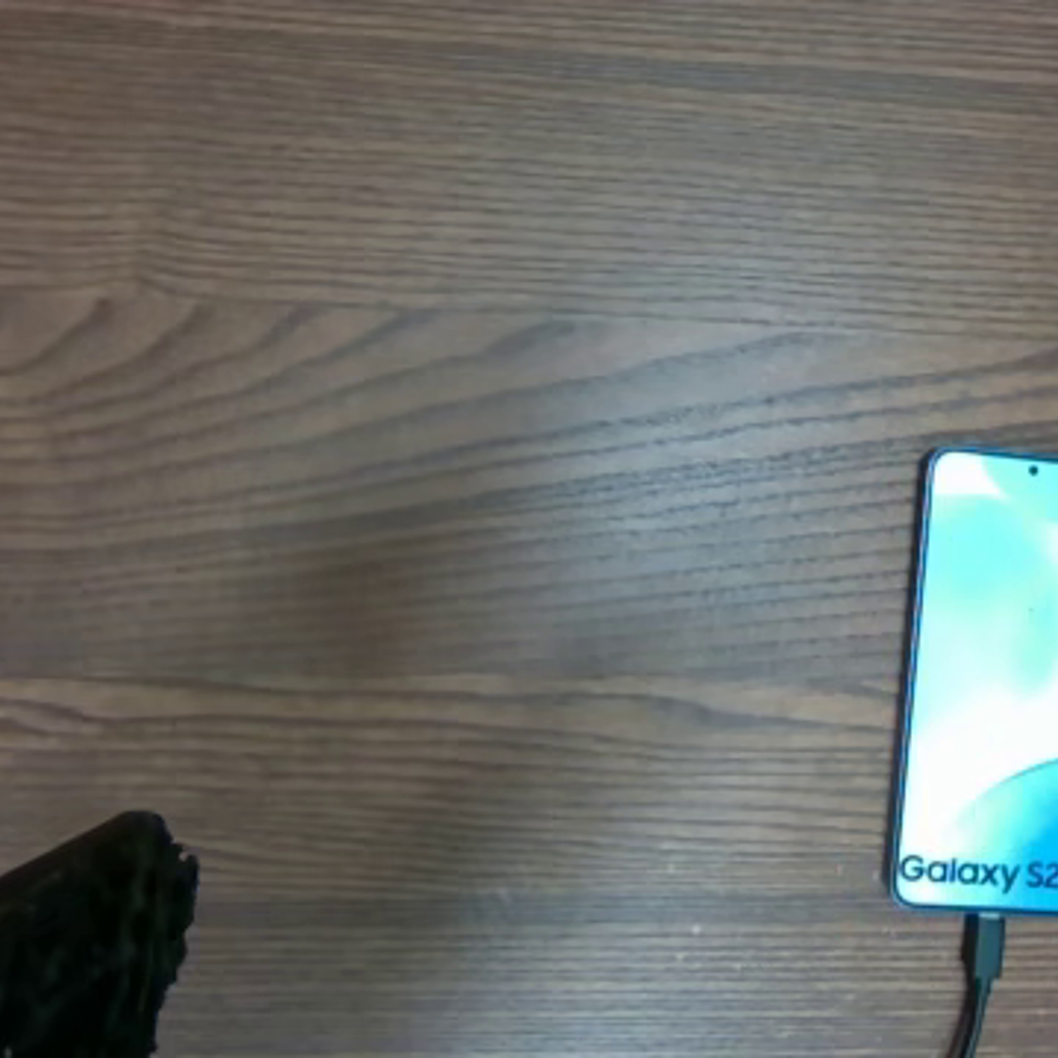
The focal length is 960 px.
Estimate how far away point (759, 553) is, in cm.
32.9
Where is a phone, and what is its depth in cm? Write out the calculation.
Location: (1015, 627)
Edge pixels: (991, 910), (1032, 457)
Size in the image = √((1032 - 991)² + (910 - 457)²) = 455 px
Real size ≈ 15.8 cm
Distance = focal length × real size / size in the image = 960 × 15.8 / 455 = 33.3 cm
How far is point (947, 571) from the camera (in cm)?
32.8
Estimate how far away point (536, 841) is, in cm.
32.0
